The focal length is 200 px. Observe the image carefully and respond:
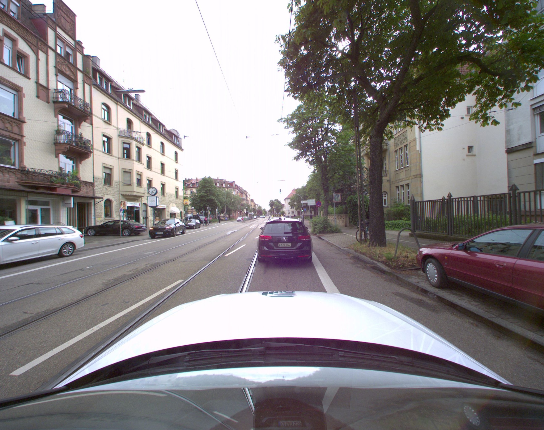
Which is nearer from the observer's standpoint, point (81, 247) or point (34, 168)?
point (81, 247)

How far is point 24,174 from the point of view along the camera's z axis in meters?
14.7

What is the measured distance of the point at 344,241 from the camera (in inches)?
449

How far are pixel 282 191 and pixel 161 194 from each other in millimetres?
20619

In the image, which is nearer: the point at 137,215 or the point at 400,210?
the point at 400,210

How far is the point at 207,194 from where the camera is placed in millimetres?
58279

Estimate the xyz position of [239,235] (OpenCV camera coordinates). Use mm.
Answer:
(-2865, 1720, 15999)

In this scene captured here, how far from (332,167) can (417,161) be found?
10407 mm

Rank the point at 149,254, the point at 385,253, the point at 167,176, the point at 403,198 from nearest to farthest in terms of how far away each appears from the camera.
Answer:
the point at 385,253
the point at 149,254
the point at 403,198
the point at 167,176

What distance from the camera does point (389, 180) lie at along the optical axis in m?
24.1

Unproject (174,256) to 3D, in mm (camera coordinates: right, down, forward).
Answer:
(-4065, 1694, 8188)

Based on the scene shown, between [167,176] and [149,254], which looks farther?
[167,176]

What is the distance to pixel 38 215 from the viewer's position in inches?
627

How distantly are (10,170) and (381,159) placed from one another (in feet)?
75.9

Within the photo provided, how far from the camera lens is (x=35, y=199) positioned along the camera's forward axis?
52.0 ft

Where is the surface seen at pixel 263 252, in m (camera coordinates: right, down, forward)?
(-0.35, 1.09, 5.85)

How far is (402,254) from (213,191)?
197ft

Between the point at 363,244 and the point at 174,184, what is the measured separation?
123 feet

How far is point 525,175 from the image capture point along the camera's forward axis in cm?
1136

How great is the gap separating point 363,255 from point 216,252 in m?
5.83

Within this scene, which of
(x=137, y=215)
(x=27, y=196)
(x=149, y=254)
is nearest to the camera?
(x=149, y=254)

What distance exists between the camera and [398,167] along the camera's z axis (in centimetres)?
2305

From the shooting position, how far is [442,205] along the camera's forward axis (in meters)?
9.95
